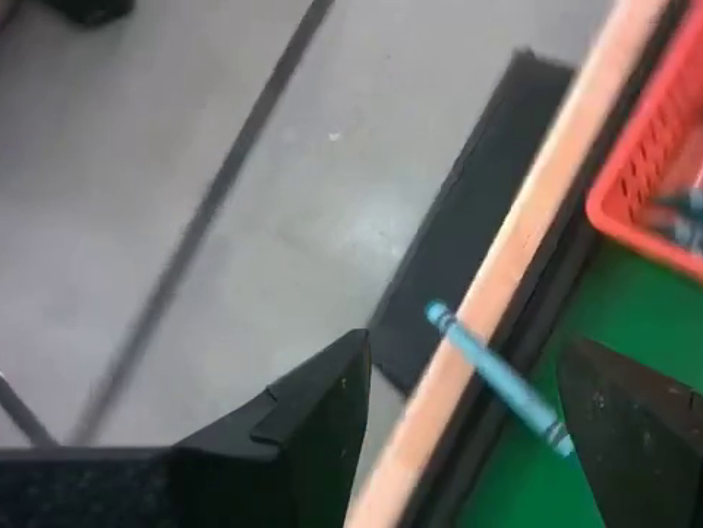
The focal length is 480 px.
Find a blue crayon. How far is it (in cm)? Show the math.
Location: (510, 386)
Edges: (432, 302), (572, 452)
Apparent size = √((572 - 432)² + (452 - 302)²) = 205 px
True size ≈ 8.0 cm
Distance = focal length · true size / apparent size = 480 · 8.0 / 205 = 18.7 cm
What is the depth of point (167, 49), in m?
1.620
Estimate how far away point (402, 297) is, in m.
0.609
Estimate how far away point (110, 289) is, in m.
1.491
